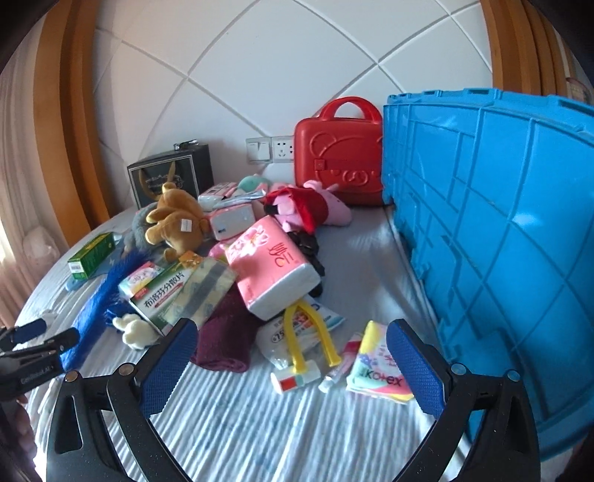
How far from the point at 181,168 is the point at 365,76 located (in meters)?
0.612

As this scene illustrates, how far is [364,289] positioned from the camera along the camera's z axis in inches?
13.54

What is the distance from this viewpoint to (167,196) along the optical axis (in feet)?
1.382

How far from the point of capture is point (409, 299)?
0.311 m

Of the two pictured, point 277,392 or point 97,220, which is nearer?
point 277,392

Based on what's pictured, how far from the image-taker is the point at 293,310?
0.277m

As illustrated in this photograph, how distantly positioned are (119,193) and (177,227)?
0.682 m

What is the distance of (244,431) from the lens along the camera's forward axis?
0.598ft

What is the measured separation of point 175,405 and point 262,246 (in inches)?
8.97

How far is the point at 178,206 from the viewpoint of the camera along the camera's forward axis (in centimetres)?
42.1

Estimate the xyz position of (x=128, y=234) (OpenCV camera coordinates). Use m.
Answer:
(-0.383, -0.044, 0.435)

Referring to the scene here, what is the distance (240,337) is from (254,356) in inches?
2.23

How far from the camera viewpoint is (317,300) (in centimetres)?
33.3

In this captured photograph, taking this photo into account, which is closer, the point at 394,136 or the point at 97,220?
the point at 394,136

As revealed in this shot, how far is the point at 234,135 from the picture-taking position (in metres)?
0.635

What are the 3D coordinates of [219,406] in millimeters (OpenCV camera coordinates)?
(-81, 172, 204)

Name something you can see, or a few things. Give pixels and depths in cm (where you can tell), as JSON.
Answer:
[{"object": "Kotex pack", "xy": [379, 371], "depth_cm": 19.4}, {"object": "blue crate", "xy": [501, 241]}]

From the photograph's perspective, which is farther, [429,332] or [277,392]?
[429,332]
